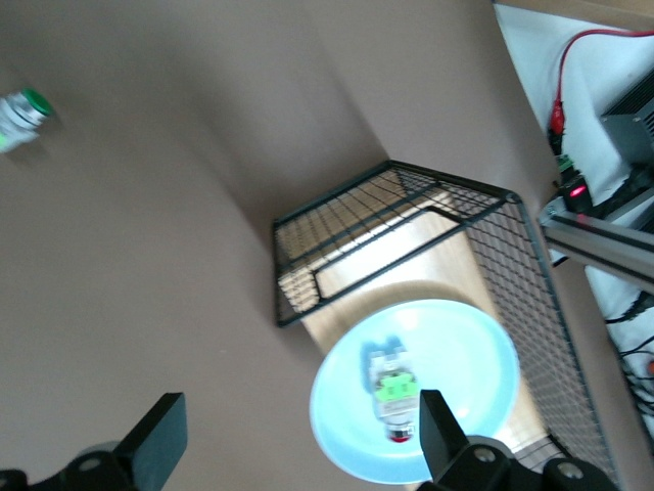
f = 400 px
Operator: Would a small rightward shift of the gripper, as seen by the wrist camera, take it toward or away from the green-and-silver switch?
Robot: Away from
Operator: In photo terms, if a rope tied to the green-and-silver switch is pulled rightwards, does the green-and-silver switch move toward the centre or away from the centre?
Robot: Toward the centre
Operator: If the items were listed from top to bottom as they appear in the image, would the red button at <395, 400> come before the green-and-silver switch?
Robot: No
